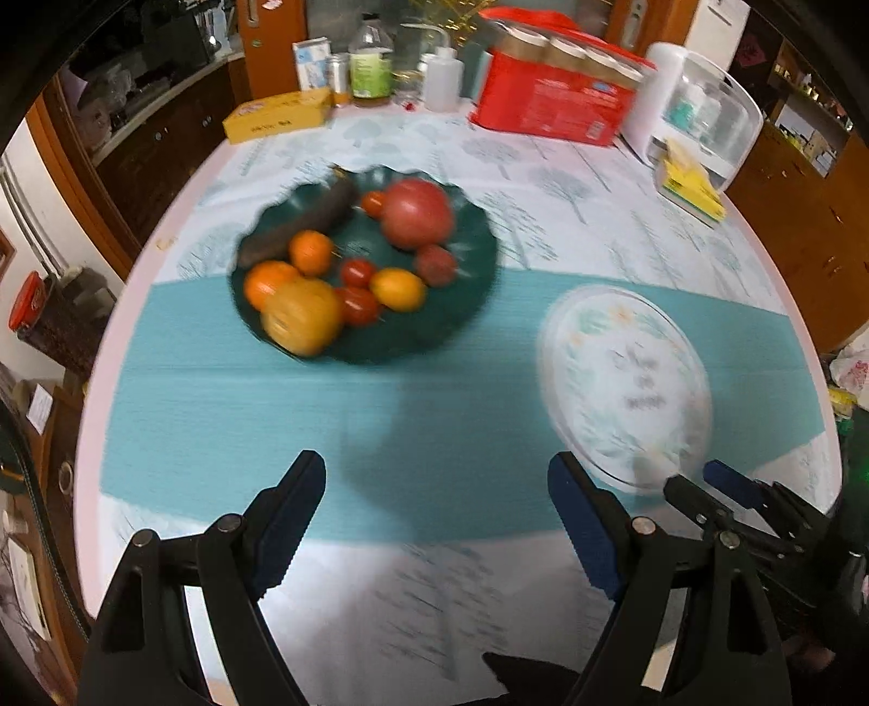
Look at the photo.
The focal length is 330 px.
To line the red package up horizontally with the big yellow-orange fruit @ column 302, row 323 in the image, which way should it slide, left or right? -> left
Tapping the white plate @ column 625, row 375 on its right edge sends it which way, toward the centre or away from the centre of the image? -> toward the centre
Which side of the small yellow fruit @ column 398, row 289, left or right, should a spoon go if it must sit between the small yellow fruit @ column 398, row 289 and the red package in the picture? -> right
